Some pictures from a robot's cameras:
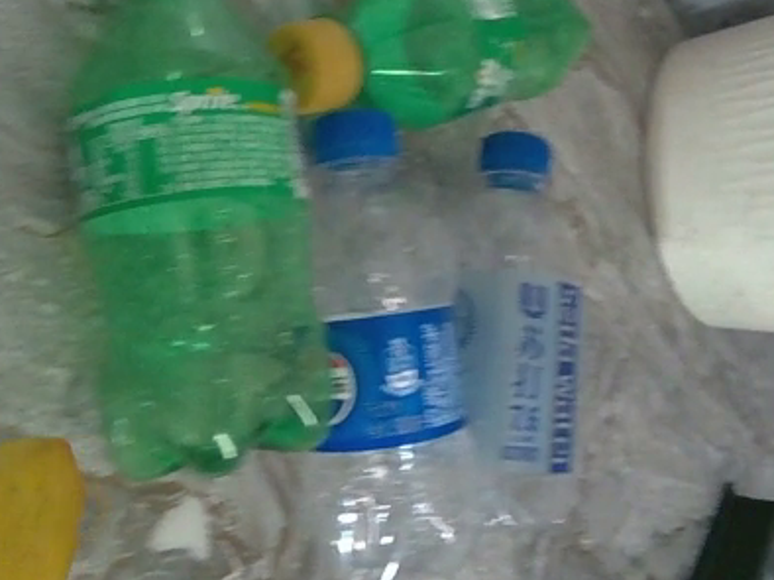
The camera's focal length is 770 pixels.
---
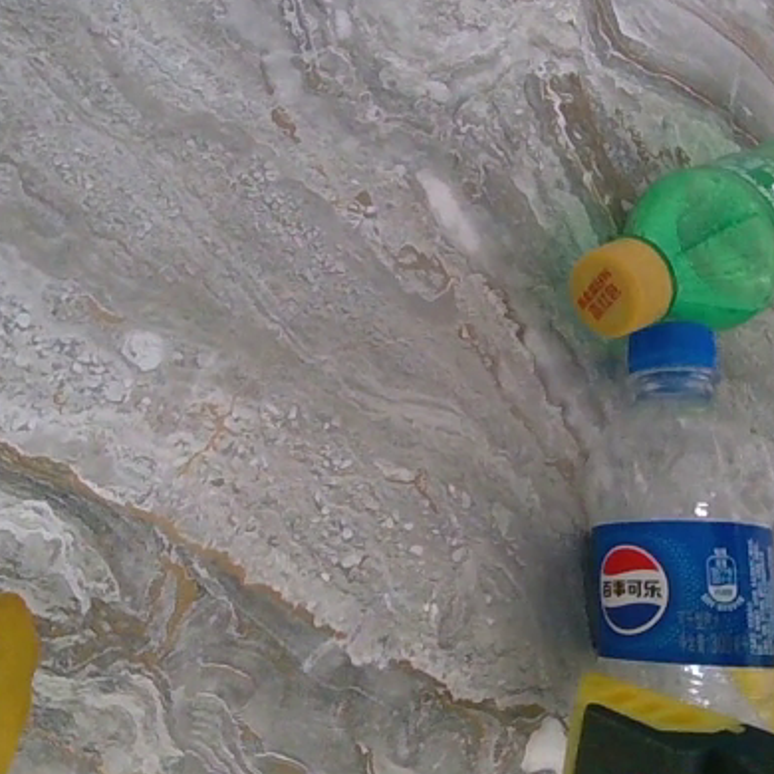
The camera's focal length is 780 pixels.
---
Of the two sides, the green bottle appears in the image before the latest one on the left.
